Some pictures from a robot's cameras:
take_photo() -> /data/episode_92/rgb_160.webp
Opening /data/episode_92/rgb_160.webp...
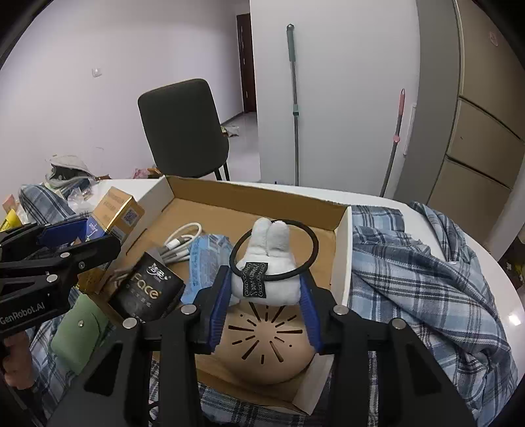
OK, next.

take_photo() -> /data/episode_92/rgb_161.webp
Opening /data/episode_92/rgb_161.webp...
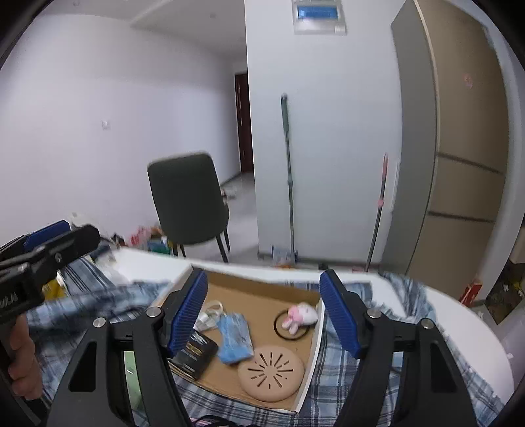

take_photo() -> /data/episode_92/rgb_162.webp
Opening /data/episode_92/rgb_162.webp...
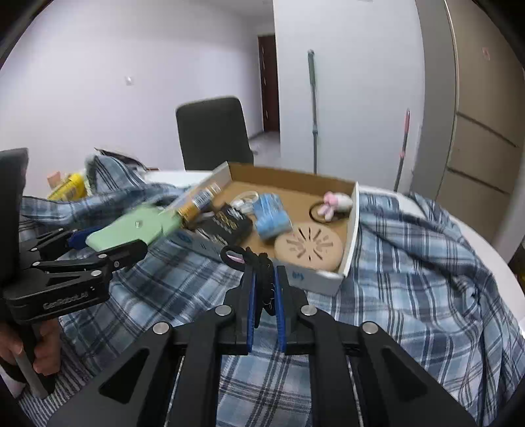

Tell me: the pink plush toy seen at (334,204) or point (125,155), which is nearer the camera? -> The pink plush toy seen at (334,204)
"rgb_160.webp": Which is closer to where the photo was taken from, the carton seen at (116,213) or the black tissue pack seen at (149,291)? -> The carton
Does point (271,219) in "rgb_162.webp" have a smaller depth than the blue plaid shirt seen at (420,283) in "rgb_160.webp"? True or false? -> False
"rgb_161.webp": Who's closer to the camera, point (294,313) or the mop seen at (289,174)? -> Point (294,313)
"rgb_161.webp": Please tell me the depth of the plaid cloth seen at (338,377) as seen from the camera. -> 7.4 inches
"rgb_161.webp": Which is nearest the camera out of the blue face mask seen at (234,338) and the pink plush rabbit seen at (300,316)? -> The blue face mask
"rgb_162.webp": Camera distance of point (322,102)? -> 42.5 inches
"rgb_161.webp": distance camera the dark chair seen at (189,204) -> 40.2 inches
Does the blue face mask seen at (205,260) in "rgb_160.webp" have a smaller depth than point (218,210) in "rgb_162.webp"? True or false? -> True
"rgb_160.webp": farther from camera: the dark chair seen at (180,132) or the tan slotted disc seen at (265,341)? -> The dark chair
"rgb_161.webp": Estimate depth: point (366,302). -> 11.8 inches
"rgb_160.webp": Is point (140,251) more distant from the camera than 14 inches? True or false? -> False
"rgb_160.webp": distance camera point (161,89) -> 26.2 inches
